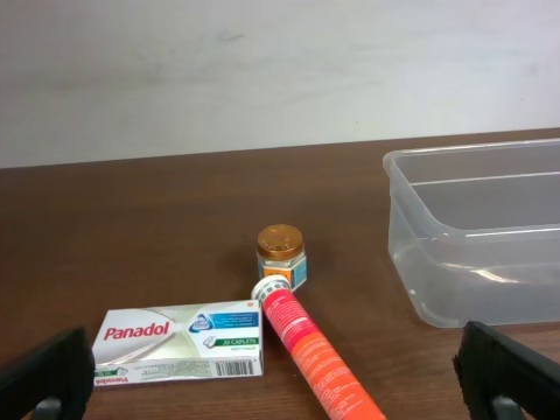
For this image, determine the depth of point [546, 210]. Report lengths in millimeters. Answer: Around 375 millimeters
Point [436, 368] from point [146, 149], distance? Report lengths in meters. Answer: Around 0.529 meters
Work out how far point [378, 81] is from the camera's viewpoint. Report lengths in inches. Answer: Around 22.9 inches
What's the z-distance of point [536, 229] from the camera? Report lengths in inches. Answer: Around 9.1 inches
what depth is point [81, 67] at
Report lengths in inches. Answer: Around 21.7 inches
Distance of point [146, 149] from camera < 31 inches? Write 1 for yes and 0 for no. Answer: 1
